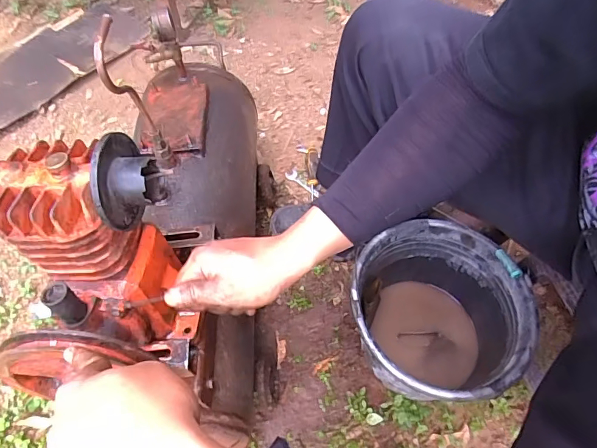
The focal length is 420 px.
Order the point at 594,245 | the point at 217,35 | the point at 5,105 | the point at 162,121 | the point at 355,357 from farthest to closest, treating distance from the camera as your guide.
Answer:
the point at 217,35 → the point at 5,105 → the point at 355,357 → the point at 162,121 → the point at 594,245

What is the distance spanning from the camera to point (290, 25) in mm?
1282

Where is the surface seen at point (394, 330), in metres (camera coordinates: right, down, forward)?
(0.169, 0.188, 0.744)

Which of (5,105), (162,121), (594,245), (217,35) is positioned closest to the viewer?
(594,245)

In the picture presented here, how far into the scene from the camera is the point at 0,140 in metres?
1.05

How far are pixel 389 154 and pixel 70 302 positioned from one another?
1.016 feet

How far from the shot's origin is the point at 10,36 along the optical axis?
126.2cm

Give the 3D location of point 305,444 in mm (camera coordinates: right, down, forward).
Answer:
(12, 366, 695)

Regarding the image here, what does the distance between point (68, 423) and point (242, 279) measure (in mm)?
174

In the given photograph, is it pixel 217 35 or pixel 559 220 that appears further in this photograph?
pixel 217 35

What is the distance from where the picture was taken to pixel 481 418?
70.0 centimetres

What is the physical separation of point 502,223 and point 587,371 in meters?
0.21

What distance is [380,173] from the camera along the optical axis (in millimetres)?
383

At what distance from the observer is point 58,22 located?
4.185 ft

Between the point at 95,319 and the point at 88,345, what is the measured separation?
0.148 ft

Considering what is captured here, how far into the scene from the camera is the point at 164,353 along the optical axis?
0.45 m

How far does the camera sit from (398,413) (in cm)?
70.4

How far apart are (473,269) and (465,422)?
9.94 inches

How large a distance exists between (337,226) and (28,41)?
1290mm

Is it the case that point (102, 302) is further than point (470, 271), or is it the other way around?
point (470, 271)

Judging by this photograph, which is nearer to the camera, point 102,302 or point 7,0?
point 102,302

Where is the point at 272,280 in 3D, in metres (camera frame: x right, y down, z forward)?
(-0.024, 0.052, 0.386)

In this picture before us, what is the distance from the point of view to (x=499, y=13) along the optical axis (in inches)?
12.91
